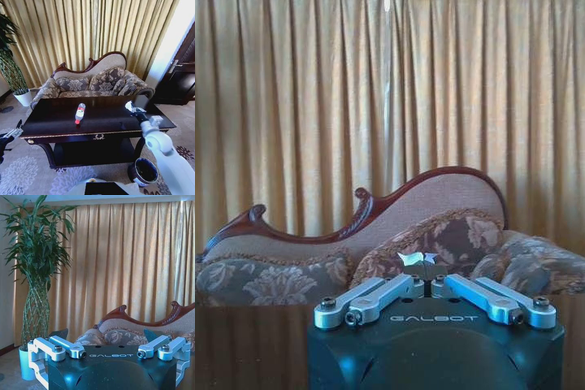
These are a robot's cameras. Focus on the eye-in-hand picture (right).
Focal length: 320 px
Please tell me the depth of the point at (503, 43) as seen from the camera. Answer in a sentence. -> The camera is separated from the point at (503, 43) by 2.27 metres.
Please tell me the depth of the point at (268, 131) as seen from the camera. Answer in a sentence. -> The camera is separated from the point at (268, 131) by 2.26 metres.
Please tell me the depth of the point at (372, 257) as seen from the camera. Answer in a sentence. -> The camera is separated from the point at (372, 257) by 1.48 metres.
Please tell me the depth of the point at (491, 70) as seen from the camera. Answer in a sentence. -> The camera is separated from the point at (491, 70) by 2.28 metres.
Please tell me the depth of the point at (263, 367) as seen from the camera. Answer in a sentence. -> The camera is separated from the point at (263, 367) by 0.39 metres.
